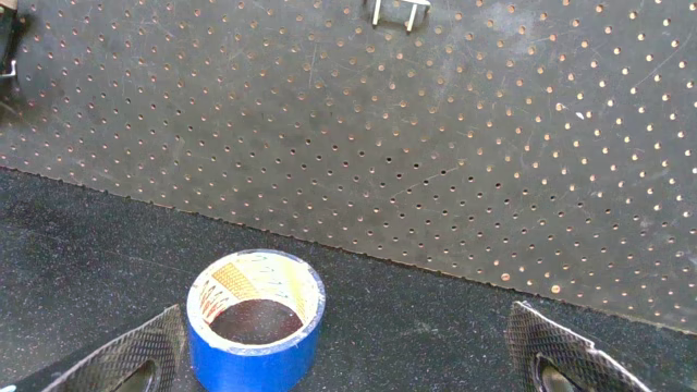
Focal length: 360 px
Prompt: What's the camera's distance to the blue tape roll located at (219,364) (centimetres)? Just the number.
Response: 20.2

